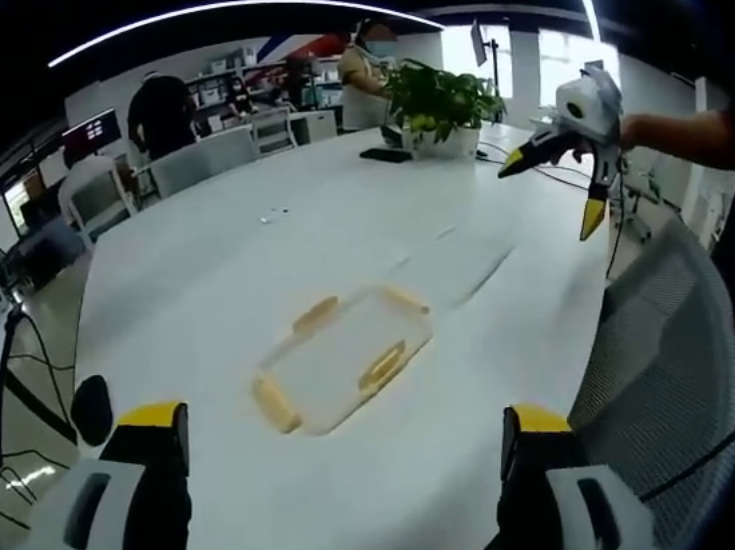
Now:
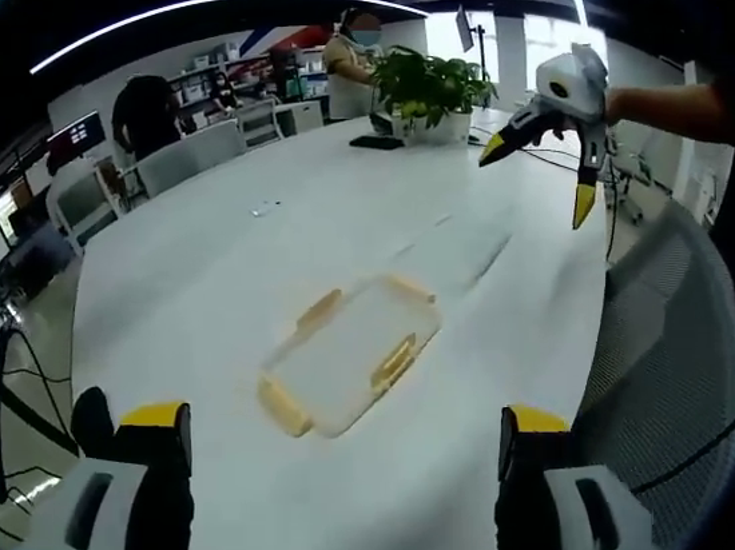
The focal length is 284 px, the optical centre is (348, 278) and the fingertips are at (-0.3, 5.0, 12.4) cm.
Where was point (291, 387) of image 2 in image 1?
[284, 386]
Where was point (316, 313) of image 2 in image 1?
[311, 317]
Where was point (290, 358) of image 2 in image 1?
[288, 357]
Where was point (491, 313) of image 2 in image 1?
[483, 325]
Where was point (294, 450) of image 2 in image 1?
[284, 447]
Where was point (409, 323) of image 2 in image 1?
[401, 332]
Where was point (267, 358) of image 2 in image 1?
[266, 357]
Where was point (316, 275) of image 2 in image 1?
[316, 282]
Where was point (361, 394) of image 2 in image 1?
[349, 396]
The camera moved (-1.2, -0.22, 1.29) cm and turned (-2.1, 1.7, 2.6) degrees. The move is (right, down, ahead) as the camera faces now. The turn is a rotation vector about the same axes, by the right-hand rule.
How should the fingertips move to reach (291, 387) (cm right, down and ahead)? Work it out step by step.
Same point in image 1: (284, 386)
Lens distortion: small
Without the rotation = (284, 386) rotated by (2.1, -1.7, -2.6) degrees = (281, 378)
Disparity in x = 281 − 291 = -10 px
Pixels from centre = 281 − 348 = -67 px
Depth = (focal length × move right − pixels from centre × move ahead) / disparity = (284 × (-1.2) − (-67) × 1.29) / (-10) = (-340.8 − (-86.43)) / (-10) = -254.37 / (-10) = 25.4 cm
Right of the camera ≈ -5.5 cm
Down from the camera ≈ 10.5 cm
Offset = (right, down, depth) − fingertips = (-5.5, 10.5, 25.4) − (-0.3, 5.0, 12.4) = (-5.2, 5.5, 13.0) cm
Between the fingers? no
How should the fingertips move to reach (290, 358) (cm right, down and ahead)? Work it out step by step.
Same point in image 1: (288, 357)
Lens distortion: small
Without the rotation = (288, 357) rotated by (2.1, -1.7, -2.6) degrees = (283, 349)
Disparity in y = 349 − 358 = -9 px, too small to triangulate
Depth ≈ 27.3 cm
Right of the camera ≈ -5.8 cm
Down from the camera ≈ 8.1 cm
Offset = (right, down, depth) − fingertips = (-5.8, 8.1, 27.3) − (-0.3, 5.0, 12.4) = (-5.5, 3.1, 14.9) cm
Between the fingers? no
